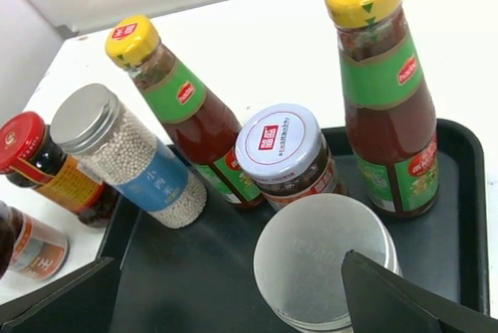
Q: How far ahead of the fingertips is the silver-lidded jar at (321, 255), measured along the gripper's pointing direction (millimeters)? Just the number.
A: 9
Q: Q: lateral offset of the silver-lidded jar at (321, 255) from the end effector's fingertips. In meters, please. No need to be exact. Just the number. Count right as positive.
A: 0.04
